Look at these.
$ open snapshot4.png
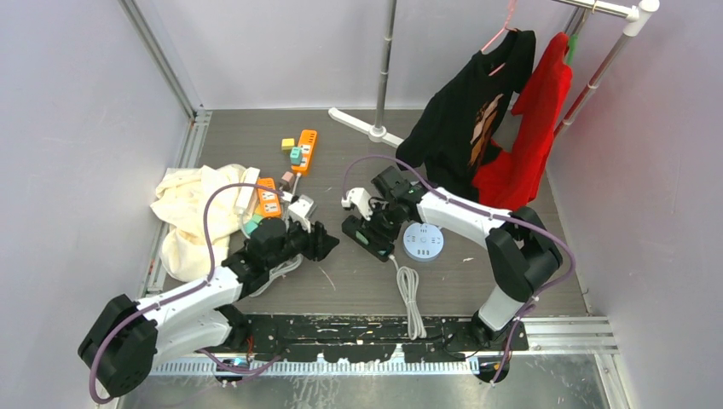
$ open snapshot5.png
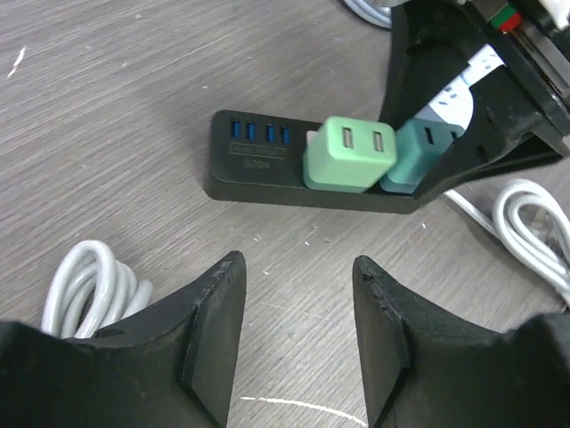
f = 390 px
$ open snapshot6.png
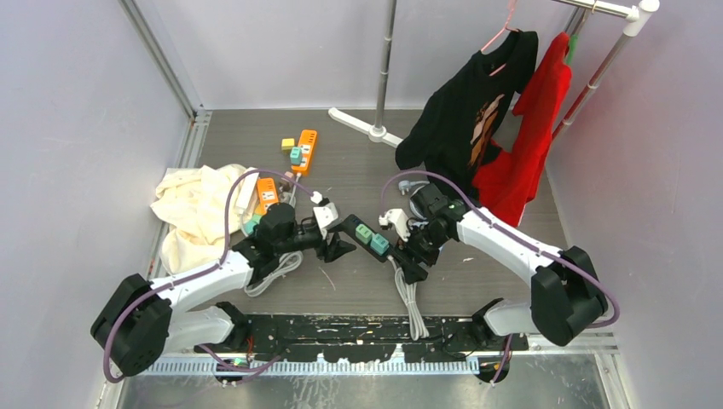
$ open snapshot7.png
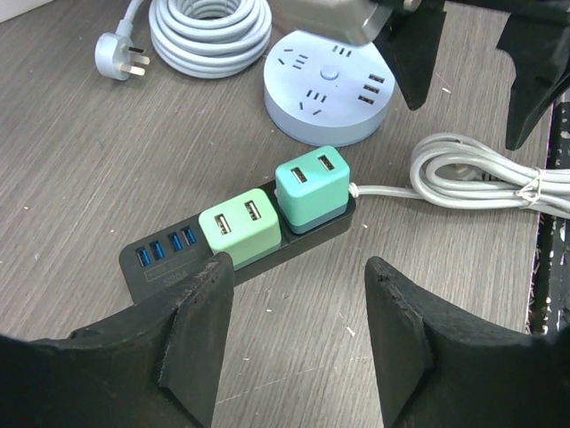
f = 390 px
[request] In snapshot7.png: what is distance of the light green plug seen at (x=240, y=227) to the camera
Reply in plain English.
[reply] Approximately 207 mm.
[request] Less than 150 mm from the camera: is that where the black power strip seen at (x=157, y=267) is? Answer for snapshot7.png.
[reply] No.
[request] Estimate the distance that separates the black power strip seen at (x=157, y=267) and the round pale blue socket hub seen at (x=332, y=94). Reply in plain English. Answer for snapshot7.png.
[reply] That's roughly 185 mm.
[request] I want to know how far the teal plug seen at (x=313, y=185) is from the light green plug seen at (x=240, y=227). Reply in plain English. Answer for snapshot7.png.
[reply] approx 47 mm
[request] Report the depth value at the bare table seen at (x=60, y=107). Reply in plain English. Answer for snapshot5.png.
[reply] The bare table seen at (x=60, y=107) sits about 245 mm away.
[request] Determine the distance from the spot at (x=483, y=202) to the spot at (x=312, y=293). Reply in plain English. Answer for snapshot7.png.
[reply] I'd say 140 mm.
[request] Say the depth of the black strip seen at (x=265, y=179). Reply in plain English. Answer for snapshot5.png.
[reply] Depth: 230 mm.
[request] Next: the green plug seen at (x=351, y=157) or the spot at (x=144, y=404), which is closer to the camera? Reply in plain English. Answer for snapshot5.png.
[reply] That's the spot at (x=144, y=404).
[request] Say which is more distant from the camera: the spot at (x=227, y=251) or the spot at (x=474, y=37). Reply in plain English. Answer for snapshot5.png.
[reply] The more distant is the spot at (x=227, y=251).
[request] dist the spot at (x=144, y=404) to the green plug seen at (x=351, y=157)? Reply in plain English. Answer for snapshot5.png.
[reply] I get 160 mm.
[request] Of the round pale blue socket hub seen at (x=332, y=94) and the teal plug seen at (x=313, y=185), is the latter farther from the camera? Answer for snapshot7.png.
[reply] No.
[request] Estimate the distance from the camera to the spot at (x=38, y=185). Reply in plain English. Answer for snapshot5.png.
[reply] Maybe 228 mm.
